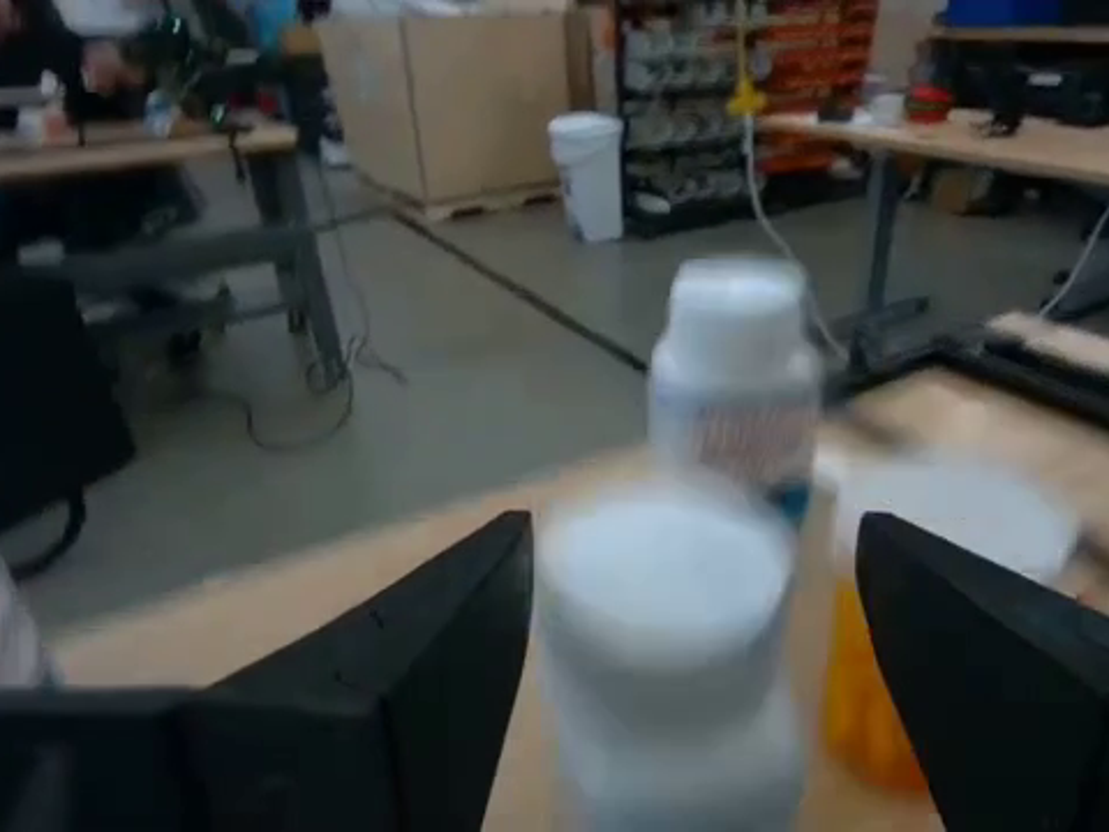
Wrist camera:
Prompt: Cropping away the half of the image without the white bottle at pixel column 738, row 361, which half would be kept, left or right?
Response: right

Prompt: Scanning sideways across the image, starting from which edge, right or left, would the white bottle at pixel column 738, row 361 turn up sooner?
Response: right

